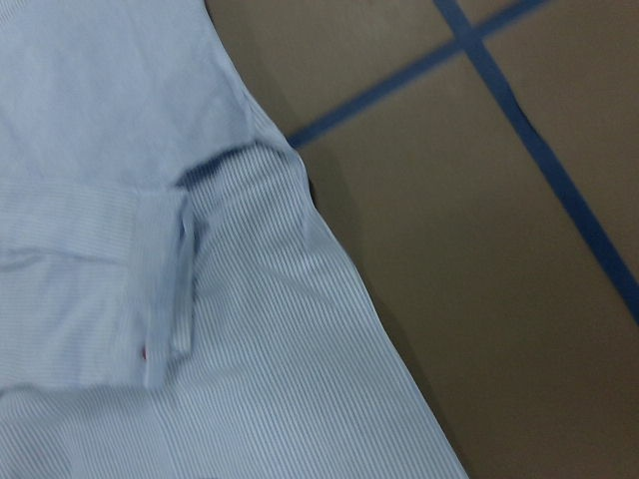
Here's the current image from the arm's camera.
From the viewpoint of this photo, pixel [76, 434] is 27 centimetres away.
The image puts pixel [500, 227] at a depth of 22 centimetres.
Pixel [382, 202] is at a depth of 24 centimetres.
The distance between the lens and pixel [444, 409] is 22 centimetres.
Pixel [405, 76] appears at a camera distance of 24 centimetres.
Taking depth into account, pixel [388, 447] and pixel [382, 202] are 12 centimetres apart.
